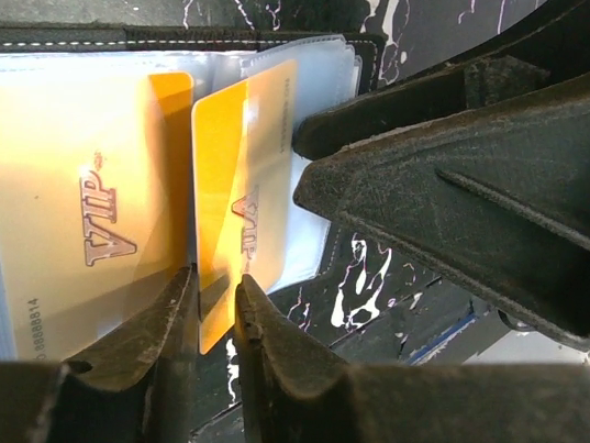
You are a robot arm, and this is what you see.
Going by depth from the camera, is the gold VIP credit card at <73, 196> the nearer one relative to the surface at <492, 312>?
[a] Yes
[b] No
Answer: [a]
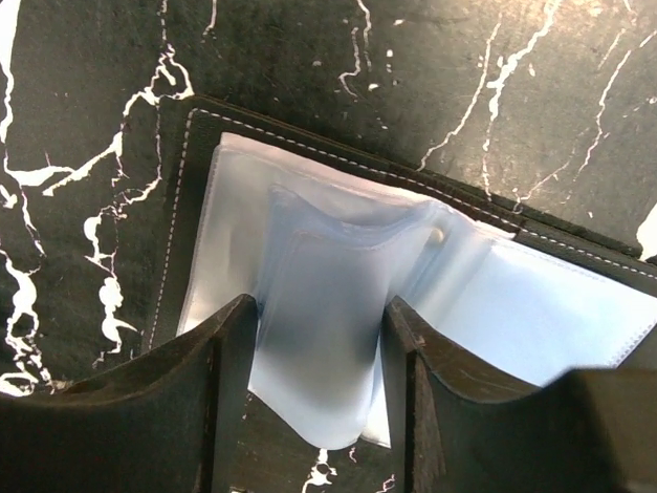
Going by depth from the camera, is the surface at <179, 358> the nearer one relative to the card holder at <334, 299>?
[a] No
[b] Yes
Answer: [b]
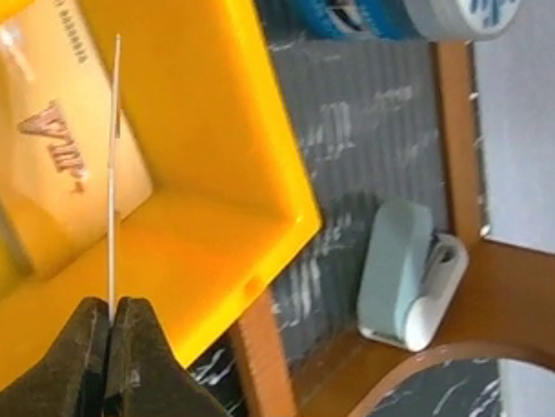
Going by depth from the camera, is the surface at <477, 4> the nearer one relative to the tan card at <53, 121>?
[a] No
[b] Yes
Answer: [a]
